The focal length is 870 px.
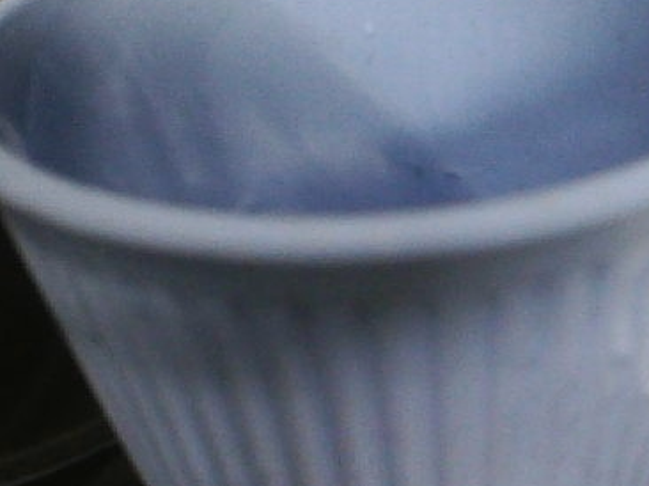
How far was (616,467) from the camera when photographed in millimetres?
77

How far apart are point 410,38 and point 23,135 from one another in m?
0.056

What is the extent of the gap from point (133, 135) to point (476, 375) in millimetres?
63

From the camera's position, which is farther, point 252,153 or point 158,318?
point 252,153

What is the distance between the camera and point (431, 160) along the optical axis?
13.2cm

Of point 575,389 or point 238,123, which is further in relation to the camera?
point 238,123

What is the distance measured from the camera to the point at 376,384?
0.062 metres

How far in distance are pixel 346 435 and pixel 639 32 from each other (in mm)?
66

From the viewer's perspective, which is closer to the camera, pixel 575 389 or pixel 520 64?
pixel 575 389

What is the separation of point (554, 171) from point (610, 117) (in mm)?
13

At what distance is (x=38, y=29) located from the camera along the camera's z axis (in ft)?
0.321

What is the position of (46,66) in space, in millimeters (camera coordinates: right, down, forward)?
(-29, -19, 98)

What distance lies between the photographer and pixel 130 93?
0.110m

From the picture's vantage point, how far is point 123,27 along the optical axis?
10.8cm

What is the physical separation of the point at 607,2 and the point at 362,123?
0.129 ft

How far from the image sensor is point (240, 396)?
0.066m

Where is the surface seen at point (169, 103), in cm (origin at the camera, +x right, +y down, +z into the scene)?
(-2.0, -1.8, 11.4)

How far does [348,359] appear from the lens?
0.198ft

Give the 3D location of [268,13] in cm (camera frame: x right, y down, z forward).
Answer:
(-0.7, -3.1, 11.9)

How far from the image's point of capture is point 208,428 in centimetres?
7.1

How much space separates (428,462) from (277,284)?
0.022 metres
